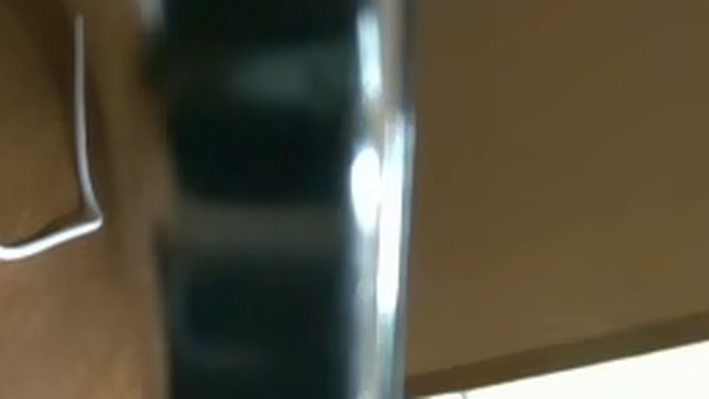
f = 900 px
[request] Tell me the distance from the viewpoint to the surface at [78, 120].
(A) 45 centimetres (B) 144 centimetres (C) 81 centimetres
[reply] (C)
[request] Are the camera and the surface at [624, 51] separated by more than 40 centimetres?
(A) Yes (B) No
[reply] (A)
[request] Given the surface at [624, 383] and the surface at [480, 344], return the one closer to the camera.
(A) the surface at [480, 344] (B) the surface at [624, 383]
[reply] (A)
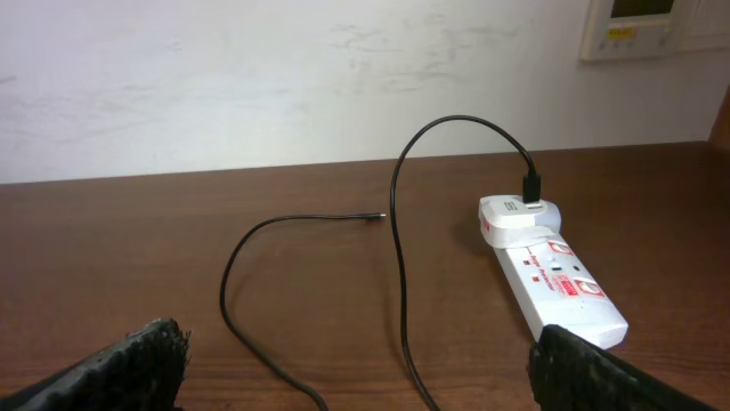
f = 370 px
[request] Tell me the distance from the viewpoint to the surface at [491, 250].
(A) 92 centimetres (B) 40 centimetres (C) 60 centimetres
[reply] (B)
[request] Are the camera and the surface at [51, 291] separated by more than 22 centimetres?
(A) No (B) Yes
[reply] (B)
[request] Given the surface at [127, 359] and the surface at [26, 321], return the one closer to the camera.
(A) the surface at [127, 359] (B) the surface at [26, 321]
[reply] (A)
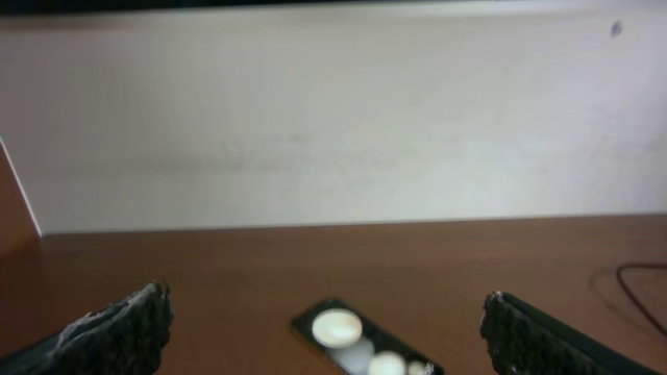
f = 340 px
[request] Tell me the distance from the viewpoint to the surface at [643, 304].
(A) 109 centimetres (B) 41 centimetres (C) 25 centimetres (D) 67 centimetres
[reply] (B)
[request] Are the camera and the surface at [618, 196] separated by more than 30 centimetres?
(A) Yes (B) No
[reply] (A)
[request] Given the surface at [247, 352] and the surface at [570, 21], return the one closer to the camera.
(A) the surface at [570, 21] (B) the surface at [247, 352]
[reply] (B)
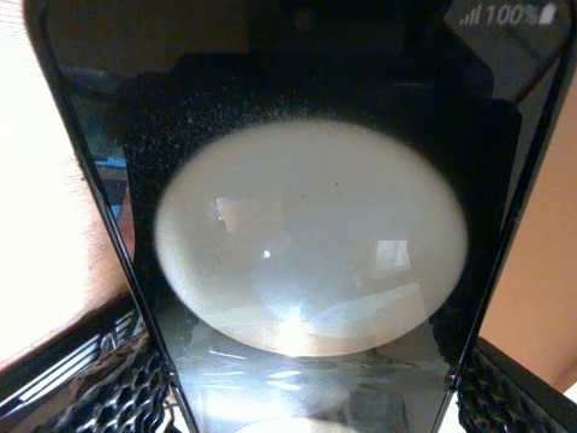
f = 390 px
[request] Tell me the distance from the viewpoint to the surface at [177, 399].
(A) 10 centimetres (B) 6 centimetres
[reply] (A)
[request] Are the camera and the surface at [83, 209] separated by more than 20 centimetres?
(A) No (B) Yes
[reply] (B)
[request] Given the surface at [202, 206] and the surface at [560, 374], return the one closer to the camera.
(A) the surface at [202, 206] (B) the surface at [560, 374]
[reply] (A)
